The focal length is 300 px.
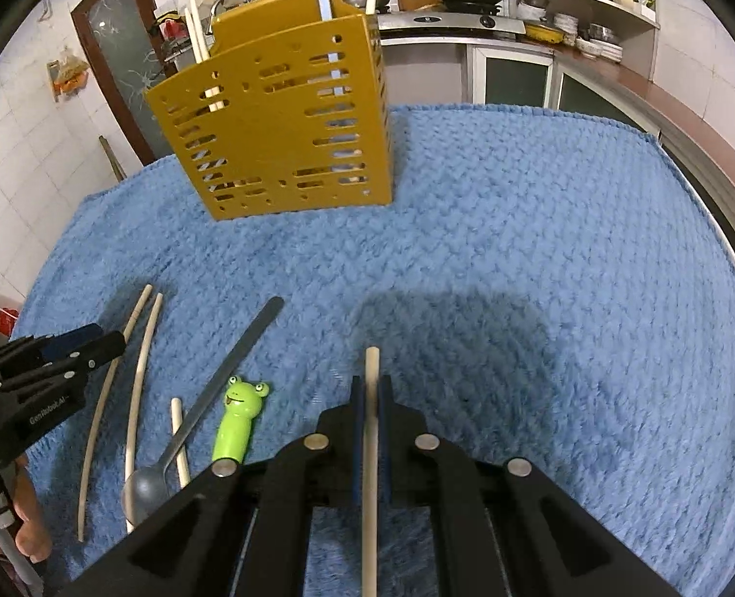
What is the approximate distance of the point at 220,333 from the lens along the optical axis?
0.158m

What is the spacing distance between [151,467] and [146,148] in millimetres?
2235

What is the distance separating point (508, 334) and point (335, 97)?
15.2 centimetres

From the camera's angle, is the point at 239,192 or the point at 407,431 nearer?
the point at 407,431

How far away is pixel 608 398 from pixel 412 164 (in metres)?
0.208

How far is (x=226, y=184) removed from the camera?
0.637 feet

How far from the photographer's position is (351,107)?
0.141 metres

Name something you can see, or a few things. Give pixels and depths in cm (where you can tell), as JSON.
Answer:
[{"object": "wooden chopstick", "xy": [370, 424]}, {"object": "short chopstick", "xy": [183, 466], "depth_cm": 11.5}, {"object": "green frog-handled utensil", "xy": [240, 419], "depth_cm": 11.9}, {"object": "grey spoon", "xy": [222, 376], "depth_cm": 14.1}]

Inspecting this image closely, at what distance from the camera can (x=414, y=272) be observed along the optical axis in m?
0.160

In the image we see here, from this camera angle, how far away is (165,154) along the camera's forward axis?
1523 mm

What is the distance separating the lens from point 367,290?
15.8 cm

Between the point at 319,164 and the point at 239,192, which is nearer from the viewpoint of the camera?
the point at 319,164

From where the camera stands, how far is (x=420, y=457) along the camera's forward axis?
6.9cm

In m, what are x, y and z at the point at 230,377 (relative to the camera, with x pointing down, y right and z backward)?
(0.041, -0.072, -0.141)

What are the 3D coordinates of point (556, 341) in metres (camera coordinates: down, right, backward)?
(0.021, 0.093, -0.125)

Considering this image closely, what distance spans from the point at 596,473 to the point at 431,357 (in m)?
0.100

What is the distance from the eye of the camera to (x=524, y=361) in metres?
0.123

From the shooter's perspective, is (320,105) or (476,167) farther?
(476,167)
